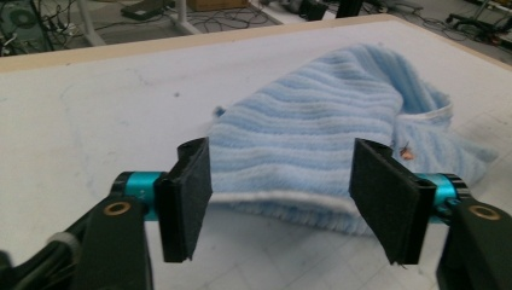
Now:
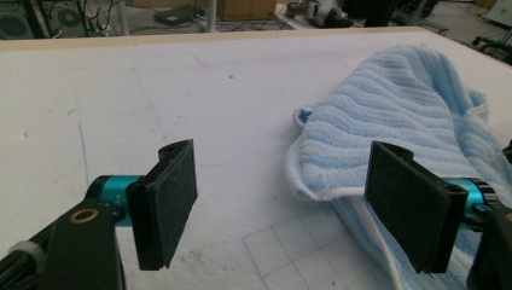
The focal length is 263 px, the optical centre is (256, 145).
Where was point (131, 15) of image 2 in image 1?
[95, 10]
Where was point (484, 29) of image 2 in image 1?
[458, 5]
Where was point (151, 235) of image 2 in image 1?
on the gripper
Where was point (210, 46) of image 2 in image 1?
[157, 58]
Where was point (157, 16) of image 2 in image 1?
[124, 10]
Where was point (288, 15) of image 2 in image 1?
[262, 2]
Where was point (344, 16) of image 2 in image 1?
[319, 0]
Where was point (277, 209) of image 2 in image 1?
[215, 261]
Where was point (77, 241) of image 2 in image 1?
on the gripper
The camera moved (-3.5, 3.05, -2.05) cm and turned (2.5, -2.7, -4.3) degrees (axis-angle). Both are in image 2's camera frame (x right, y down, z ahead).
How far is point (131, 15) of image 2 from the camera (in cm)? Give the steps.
In image 1: (95, 10)
Lens distortion: small
Corrected for the turn = (95, 10) rotated by (-2.5, 2.7, 4.3) degrees = (124, 17)
Parallax in x = 124 - 131 = -7 px, too small to triangulate
Depth by eye ≈ 196.9 cm
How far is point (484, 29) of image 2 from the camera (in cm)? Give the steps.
In image 1: (458, 5)
Lens distortion: small
Corrected for the turn = (458, 5) rotated by (-2.5, 2.7, 4.3) degrees = (484, 30)
Parallax in y = 30 - 29 = 1 px, too small to triangulate
Depth by eye ≈ 326.4 cm
